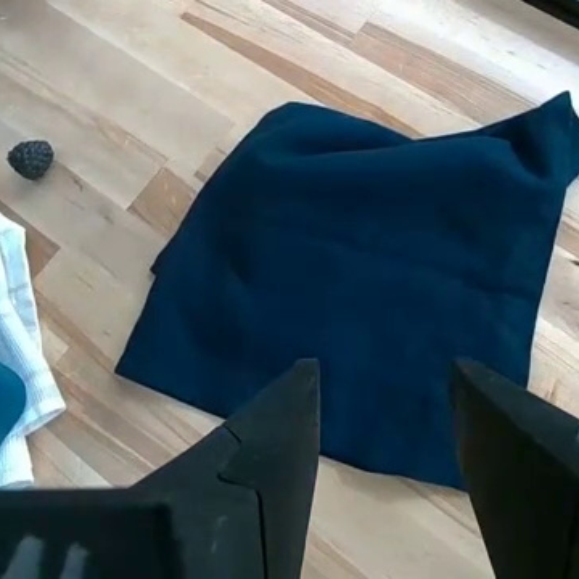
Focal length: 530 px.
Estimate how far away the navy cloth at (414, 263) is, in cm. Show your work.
Real span ~ 21.7 cm
Opposite edges: (201, 188), (538, 307)
Span in pixels = sqrt((538 - 201)**2 + (307 - 188)**2) = 357 px
Distance from the camera = focal length * real span / span in pixels = 530 * 21.7 / 357 = 32.2 cm
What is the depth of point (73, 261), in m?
0.335
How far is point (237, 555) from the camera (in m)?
0.051
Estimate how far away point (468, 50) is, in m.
0.353
